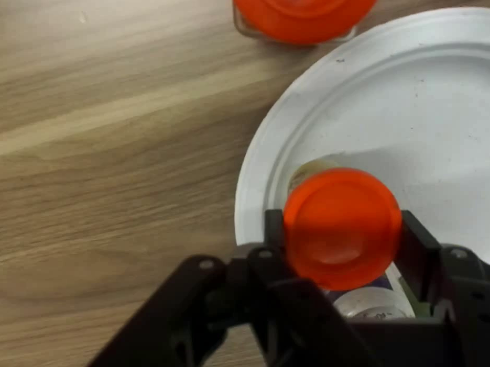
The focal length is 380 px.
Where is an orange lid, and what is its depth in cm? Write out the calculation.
Pixel: (340, 242)
Opposite edges: (284, 215), (399, 244)
Span in the image = √((399 - 284)² + (244 - 215)²) = 119 px
Physical span ≈ 4.8 cm
Depth = focal length × physical span / span in the image = 380 × 4.8 / 119 = 15.3 cm
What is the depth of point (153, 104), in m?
0.22
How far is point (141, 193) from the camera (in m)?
0.24
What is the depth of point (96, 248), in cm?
25.4
